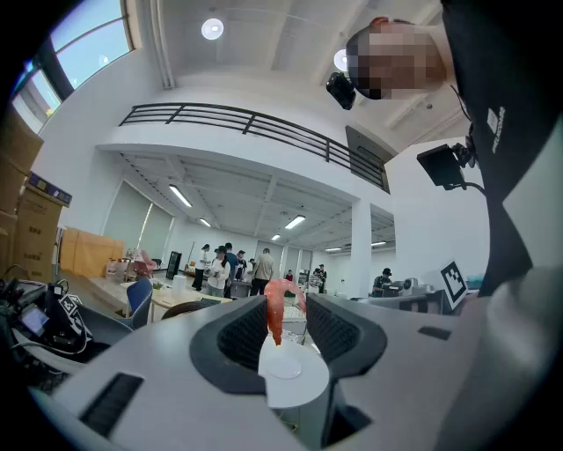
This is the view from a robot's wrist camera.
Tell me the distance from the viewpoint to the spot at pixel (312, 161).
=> 184.6 cm.
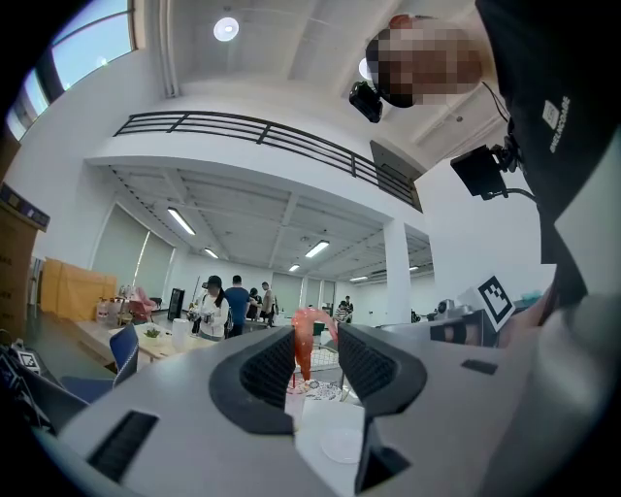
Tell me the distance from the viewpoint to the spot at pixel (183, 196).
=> 194.3 cm.
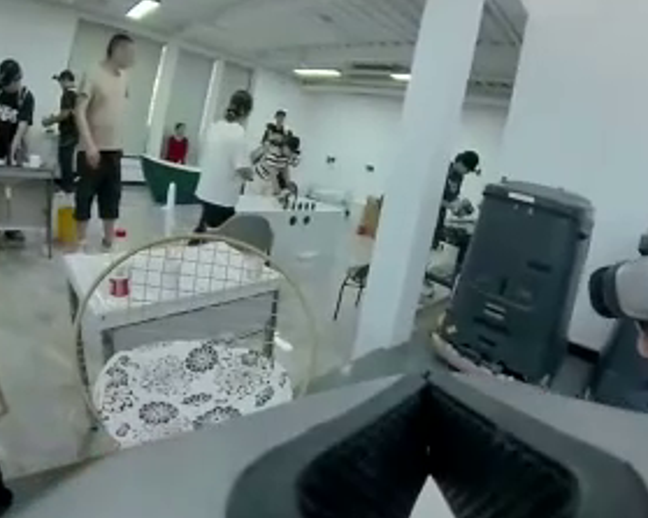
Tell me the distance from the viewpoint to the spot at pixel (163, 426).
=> 67.6 cm.
